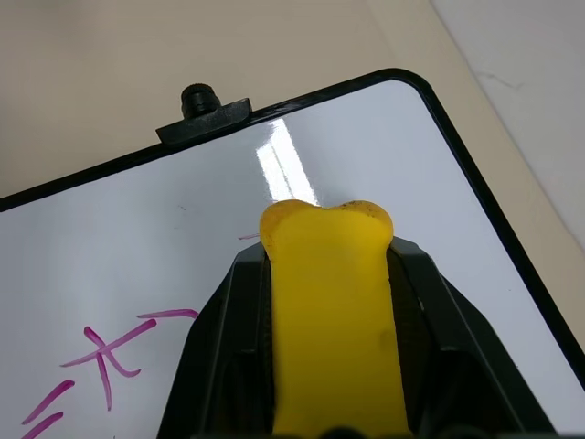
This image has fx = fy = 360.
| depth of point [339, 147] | 11.5 centimetres |
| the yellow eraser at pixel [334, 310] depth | 7.6 centimetres |
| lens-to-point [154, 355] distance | 10.1 centimetres |
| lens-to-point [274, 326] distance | 7.4 centimetres |
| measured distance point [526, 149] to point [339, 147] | 6.4 centimetres |
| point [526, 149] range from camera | 11.9 centimetres |
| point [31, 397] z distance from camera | 10.0 centimetres |
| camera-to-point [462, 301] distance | 7.1 centimetres |
